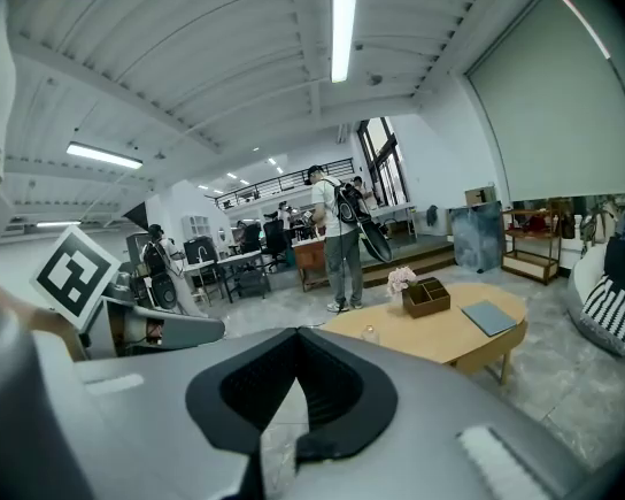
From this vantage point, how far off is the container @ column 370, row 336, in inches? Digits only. 23.5
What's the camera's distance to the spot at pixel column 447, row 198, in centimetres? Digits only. 244.9
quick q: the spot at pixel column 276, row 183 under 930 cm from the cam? yes
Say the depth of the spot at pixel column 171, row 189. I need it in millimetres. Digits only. 3172
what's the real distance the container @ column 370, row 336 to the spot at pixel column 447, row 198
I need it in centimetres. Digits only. 298.0
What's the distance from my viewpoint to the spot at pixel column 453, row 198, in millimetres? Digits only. 2311
